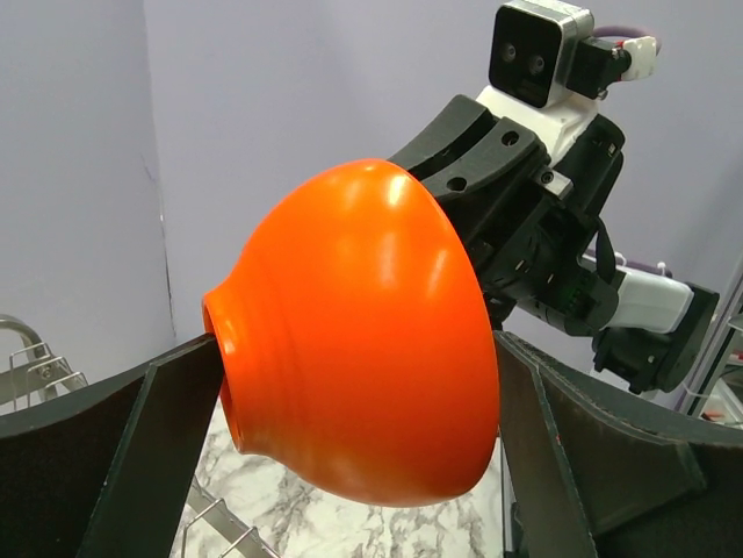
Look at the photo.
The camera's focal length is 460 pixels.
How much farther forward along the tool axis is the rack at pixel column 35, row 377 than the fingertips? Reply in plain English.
The approach depth from the fingertips to the rack at pixel column 35, row 377 is about 4.2 inches.
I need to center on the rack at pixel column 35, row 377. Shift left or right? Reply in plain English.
For alignment with the rack at pixel column 35, row 377, the direction of travel is left.
